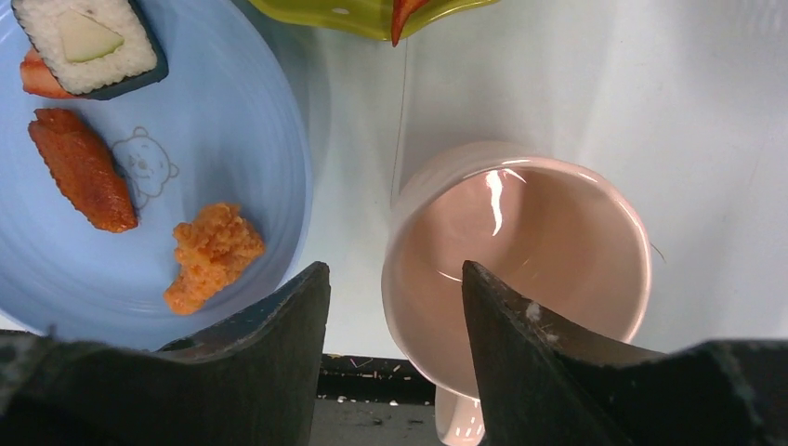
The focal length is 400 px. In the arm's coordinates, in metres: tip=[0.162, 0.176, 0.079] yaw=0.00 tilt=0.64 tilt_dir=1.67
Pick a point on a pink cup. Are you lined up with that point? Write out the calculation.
Pink cup: pixel (520, 242)
Spot straight below the gripper: (395, 270)
Error right in the image ≈ 0.061 m
Error up in the image ≈ -0.007 m (measured in the arm's xy plane; from this camera angle, the point appears above the landing spot)
Image right, in the arm's axes = (cos(yaw), sin(yaw)) = (cos(0.00), sin(0.00)) = (1.000, 0.000)
Image up, in the arm's axes = (-sin(yaw), cos(yaw)) = (0.000, 1.000)
Move = error right × image right + error up × image up = 0.061 × (1.000, 0.000) + (-0.007) × (0.000, 1.000) = (0.061, -0.007) m
Target = tip + move = (0.162, 0.176) + (0.061, -0.007) = (0.223, 0.169) m
Distance to move = √(0.061² + (-0.007)²) = 0.061 m
Lined up (within 0.02 m)? 0.061 ≥ 0.02, so no
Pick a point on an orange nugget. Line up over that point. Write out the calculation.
Orange nugget: pixel (213, 255)
Spot straight below the gripper: (395, 270)
Error right in the image ≈ -0.085 m
Error up in the image ≈ -0.005 m (measured in the arm's xy plane; from this camera angle, the point appears above the landing spot)
Image right, in the arm's axes = (cos(yaw), sin(yaw)) = (cos(0.00), sin(0.00)) = (1.000, 0.000)
Image up, in the arm's axes = (-sin(yaw), cos(yaw)) = (0.000, 1.000)
Move = error right × image right + error up × image up = -0.085 × (1.000, 0.000) + (-0.005) × (0.000, 1.000) = (-0.085, -0.005) m
Target = tip + move = (0.162, 0.176) + (-0.085, -0.005) = (0.077, 0.171) m
Distance to move = √((-0.085)² + (-0.005)²) = 0.085 m
Lined up already (within 0.02 m)? 0.085 ≥ 0.02, so no
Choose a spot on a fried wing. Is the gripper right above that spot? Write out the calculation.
Fried wing: pixel (85, 173)
Spot straight below the gripper: (395, 270)
Error right in the image ≈ -0.154 m
Error up in the image ≈ 0.030 m
Image right, in the arm's axes = (cos(yaw), sin(yaw)) = (cos(0.00), sin(0.00)) = (1.000, 0.000)
Image up, in the arm's axes = (-sin(yaw), cos(yaw)) = (0.000, 1.000)
Move = error right × image right + error up × image up = -0.154 × (1.000, 0.000) + 0.030 × (0.000, 1.000) = (-0.154, 0.030) m
Target = tip + move = (0.162, 0.176) + (-0.154, 0.030) = (0.008, 0.206) m
Distance to move = √((-0.154)² + 0.030²) = 0.157 m
Lined up (within 0.02 m)? 0.157 ≥ 0.02, so no
